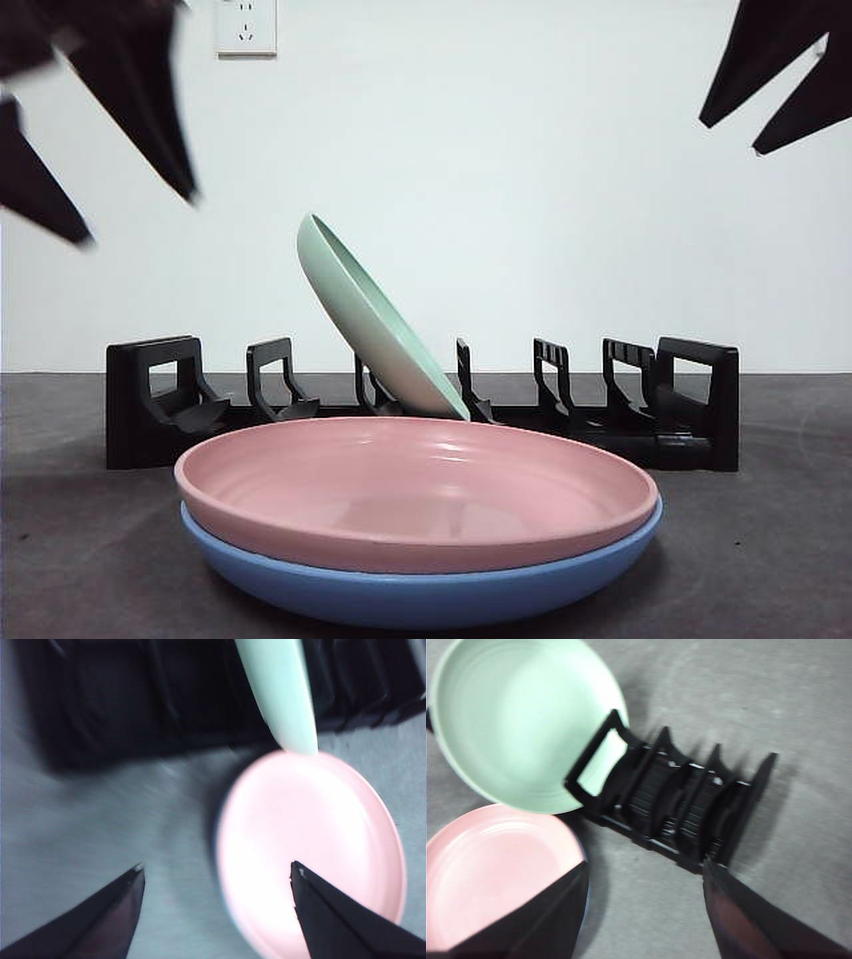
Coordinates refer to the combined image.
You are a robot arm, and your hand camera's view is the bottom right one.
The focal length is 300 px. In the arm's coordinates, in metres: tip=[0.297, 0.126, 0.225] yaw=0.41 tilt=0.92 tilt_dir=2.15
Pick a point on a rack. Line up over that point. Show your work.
Rack: at (686, 806)
Going straight down, the gripper lands at: (686, 931)
Offset right in the image ~ 0.012 m
Offset up in the image ~ 0.091 m
Image right, in the arm's axes = (cos(yaw), sin(yaw)) = (cos(0.41), sin(0.41)) = (0.917, 0.399)
Image up, in the arm's axes = (-sin(yaw), cos(yaw)) = (-0.399, 0.917)
Move = offset right * image right + offset up * image up = 0.012 * (0.917, 0.399) + 0.091 * (-0.399, 0.917) = (-0.025, 0.088) m
Goal = tip + move = (0.297, 0.126) + (-0.025, 0.088) = (0.272, 0.214) m
Distance to move = sqrt((-0.025)**2 + 0.088**2) = 0.091 m
Lined up to begin with (within 0.02 m)? 0.091 >= 0.02, so no
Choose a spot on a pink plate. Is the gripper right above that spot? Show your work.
Pink plate: at (493, 871)
Going straight down, the gripper lands at: (686, 931)
Offset right in the image ~ -0.218 m
Offset up in the image ~ 0.064 m
Image right, in the arm's axes = (cos(yaw), sin(yaw)) = (cos(0.41), sin(0.41)) = (0.917, 0.399)
Image up, in the arm's axes = (-sin(yaw), cos(yaw)) = (-0.399, 0.917)
Move = offset right * image right + offset up * image up = -0.218 * (0.917, 0.399) + 0.064 * (-0.399, 0.917) = (-0.225, -0.028) m
Goal = tip + move = (0.297, 0.126) + (-0.225, -0.028) = (0.072, 0.098) m
Distance to move = sqrt((-0.225)**2 + (-0.028)**2) = 0.227 m
Lined up (within 0.02 m)? 0.227 >= 0.02, so no
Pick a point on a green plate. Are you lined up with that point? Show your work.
Green plate: at (513, 719)
Going straight down, the gripper lands at: (686, 931)
Offset right in the image ~ -0.160 m
Offset up in the image ~ 0.193 m
Image right, in the arm's axes = (cos(yaw), sin(yaw)) = (cos(0.41), sin(0.41)) = (0.917, 0.399)
Image up, in the arm's axes = (-sin(yaw), cos(yaw)) = (-0.399, 0.917)
Move = offset right * image right + offset up * image up = -0.160 * (0.917, 0.399) + 0.193 * (-0.399, 0.917) = (-0.224, 0.113) m
Goal = tip + move = (0.297, 0.126) + (-0.224, 0.113) = (0.073, 0.239) m
Distance to move = sqrt((-0.224)**2 + 0.113**2) = 0.251 m
Lined up (within 0.02 m)? 0.251 >= 0.02, so no
